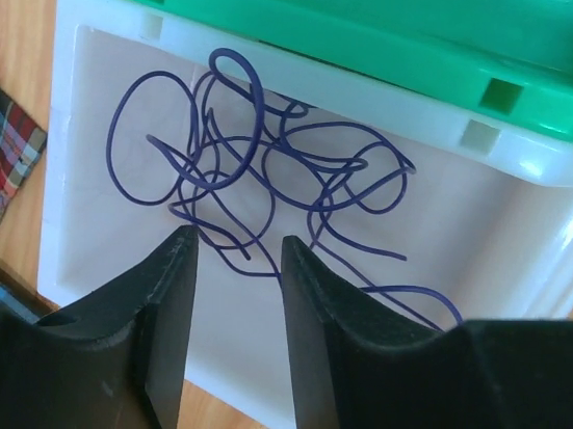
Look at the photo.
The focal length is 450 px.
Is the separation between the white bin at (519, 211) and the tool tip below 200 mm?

yes

